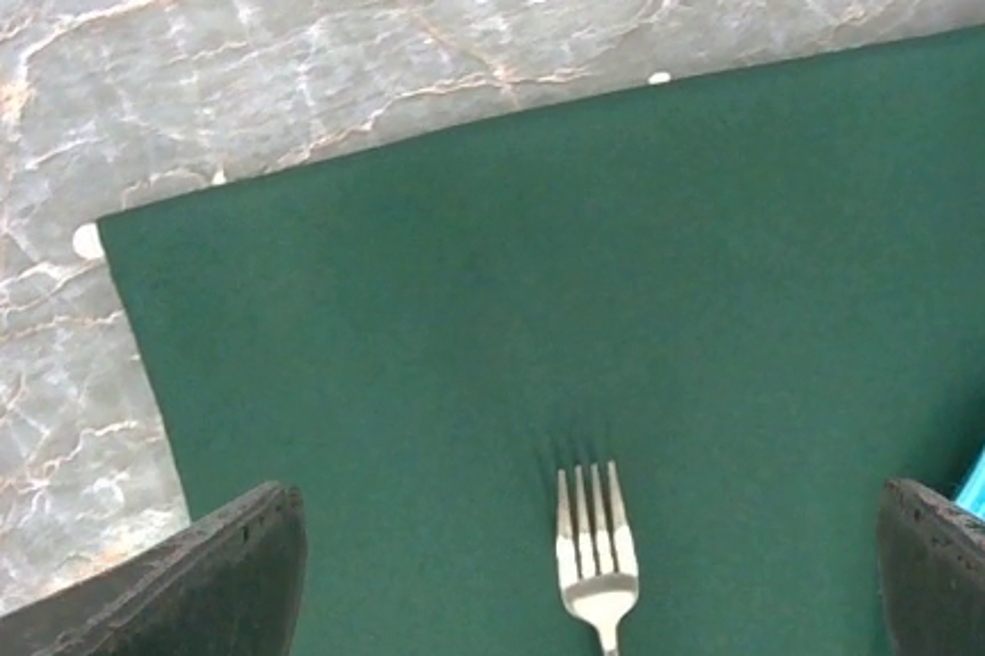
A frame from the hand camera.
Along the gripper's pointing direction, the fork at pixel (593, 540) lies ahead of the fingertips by 9.4 cm.
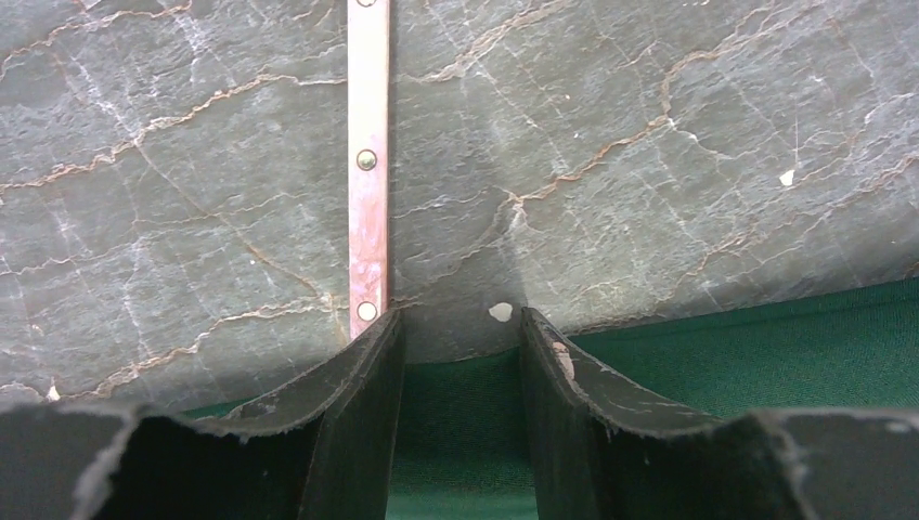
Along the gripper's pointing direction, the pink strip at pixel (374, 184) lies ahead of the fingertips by 3.2 cm.
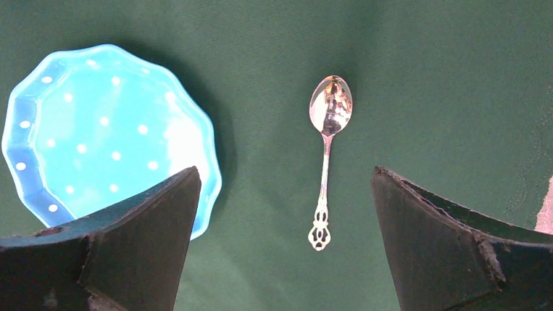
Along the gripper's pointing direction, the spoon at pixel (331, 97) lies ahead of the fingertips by 9.2 cm.
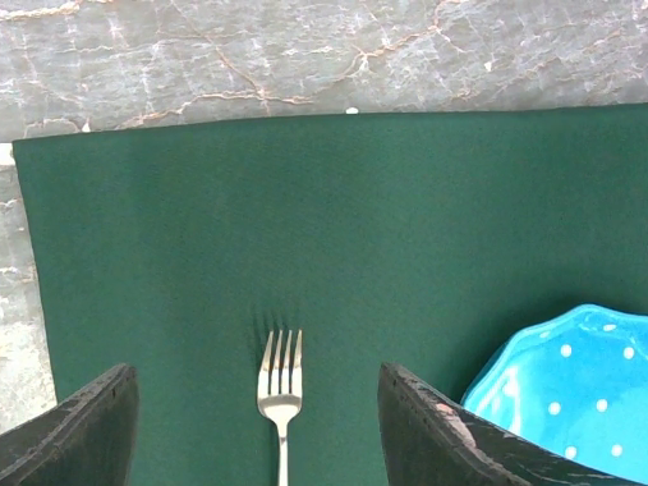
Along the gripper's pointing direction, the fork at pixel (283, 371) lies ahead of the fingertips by 9.9 cm.
